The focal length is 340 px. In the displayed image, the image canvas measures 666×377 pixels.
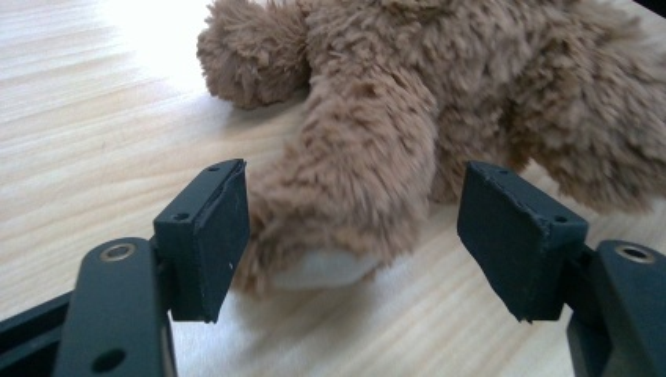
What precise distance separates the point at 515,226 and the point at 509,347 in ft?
0.35

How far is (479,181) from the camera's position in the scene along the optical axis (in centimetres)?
9.6

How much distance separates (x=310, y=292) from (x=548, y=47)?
0.16 m

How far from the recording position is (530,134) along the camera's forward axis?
0.17 m

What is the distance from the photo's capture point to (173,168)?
0.607 feet

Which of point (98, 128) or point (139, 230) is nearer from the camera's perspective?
point (139, 230)

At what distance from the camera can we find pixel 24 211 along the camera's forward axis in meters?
0.16

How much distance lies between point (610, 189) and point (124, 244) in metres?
0.19

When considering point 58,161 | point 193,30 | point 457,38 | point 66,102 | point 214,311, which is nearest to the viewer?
point 214,311

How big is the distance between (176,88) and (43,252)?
0.388 feet

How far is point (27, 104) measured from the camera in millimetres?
195

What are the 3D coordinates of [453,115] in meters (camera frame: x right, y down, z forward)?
(0.061, -0.036, 0.169)

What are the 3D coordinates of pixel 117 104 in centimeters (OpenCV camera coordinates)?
(-13.0, -5.1, 20.5)

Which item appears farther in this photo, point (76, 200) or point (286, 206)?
point (76, 200)

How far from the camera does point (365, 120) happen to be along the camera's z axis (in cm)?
13.6

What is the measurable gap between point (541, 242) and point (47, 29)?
312 mm

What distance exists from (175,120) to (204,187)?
14.0 centimetres

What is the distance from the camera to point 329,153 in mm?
130

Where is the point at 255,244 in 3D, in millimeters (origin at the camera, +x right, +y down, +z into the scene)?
(-26, 20, 118)

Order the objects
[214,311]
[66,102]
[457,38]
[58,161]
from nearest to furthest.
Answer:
[214,311] < [457,38] < [58,161] < [66,102]

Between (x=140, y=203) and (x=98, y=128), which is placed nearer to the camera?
(x=140, y=203)

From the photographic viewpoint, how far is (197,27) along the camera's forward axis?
0.26 meters

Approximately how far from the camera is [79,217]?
0.534 feet
